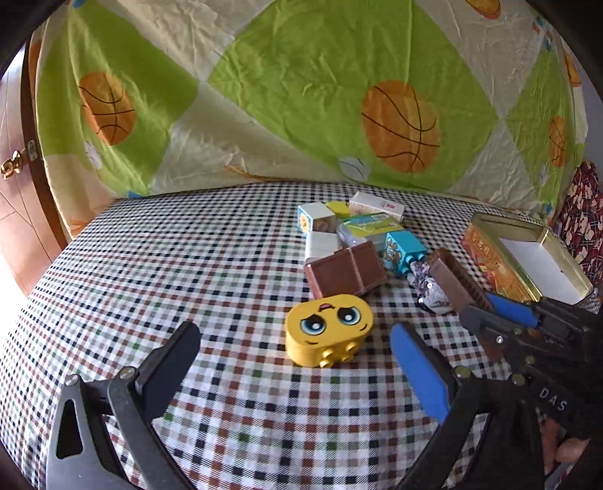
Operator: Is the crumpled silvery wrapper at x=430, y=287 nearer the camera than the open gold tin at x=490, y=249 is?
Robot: yes
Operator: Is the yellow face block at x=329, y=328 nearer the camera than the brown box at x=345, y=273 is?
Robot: yes
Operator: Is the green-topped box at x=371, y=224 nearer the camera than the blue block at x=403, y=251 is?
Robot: no
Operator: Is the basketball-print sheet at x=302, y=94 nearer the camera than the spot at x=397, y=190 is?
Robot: yes
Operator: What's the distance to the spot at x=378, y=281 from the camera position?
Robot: Roughly 20.5 centimeters from the viewpoint.
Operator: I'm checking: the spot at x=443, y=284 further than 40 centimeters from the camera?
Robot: no
